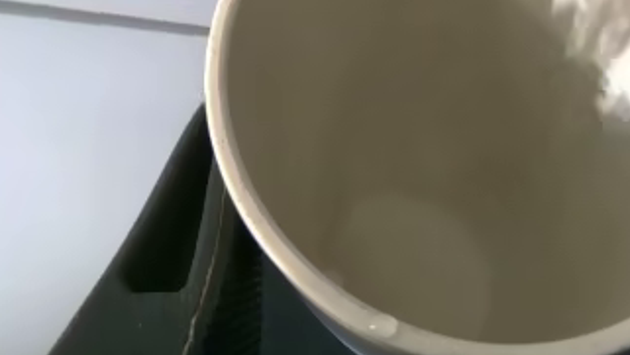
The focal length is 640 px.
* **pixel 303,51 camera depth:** 4.2 in
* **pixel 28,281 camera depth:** 20.1 in
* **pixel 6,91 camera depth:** 16.1 in
